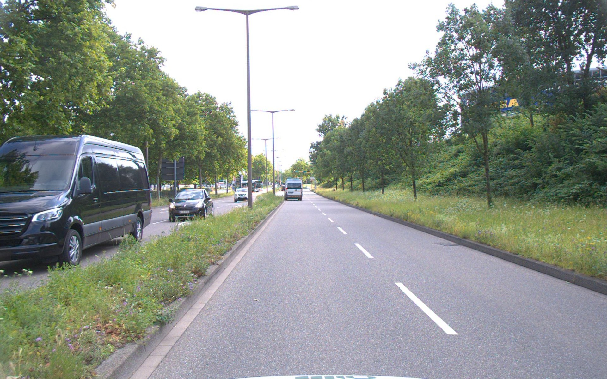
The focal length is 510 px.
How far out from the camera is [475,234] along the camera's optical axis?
14.1 meters

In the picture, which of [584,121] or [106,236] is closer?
[106,236]

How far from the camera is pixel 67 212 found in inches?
404

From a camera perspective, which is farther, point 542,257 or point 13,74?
point 13,74

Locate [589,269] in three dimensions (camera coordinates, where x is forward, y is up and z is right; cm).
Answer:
(860, -134, 473)

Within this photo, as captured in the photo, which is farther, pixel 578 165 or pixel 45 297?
pixel 578 165

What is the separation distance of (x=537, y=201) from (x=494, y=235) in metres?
6.81

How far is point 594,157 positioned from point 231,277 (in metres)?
17.5

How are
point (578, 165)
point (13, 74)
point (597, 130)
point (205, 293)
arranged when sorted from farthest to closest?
1. point (13, 74)
2. point (578, 165)
3. point (597, 130)
4. point (205, 293)

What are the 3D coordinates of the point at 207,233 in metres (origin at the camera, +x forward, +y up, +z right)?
(11.67, -1.02, -2.32)

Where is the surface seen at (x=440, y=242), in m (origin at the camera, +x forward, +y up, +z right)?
(15.00, -1.56, 3.87)

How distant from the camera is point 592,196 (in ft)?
61.9

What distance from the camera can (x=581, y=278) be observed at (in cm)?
845

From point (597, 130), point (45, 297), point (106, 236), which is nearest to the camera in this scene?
point (45, 297)

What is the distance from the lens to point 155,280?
249 inches

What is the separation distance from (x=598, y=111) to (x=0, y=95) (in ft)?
90.2

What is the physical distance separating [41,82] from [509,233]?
19.4 meters

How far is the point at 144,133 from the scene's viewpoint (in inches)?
1463

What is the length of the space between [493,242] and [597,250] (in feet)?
11.8

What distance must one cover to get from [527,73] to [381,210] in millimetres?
10396

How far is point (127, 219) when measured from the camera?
1278 centimetres

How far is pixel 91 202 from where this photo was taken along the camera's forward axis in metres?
10.6

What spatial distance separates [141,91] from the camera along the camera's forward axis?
120 feet
